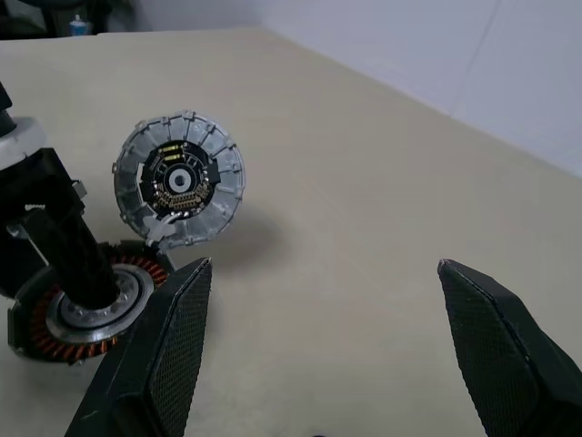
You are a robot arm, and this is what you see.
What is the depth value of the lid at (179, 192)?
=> 20.8 centimetres
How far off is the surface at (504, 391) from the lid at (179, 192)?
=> 18.0 centimetres
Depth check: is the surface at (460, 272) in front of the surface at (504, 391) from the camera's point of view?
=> no
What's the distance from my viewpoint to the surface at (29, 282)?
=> 17.9 centimetres
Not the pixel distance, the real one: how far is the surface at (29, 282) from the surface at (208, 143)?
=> 11.7 centimetres
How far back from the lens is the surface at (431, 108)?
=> 61.3 centimetres
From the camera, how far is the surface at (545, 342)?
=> 6.8 centimetres
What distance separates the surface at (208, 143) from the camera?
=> 20.3 centimetres
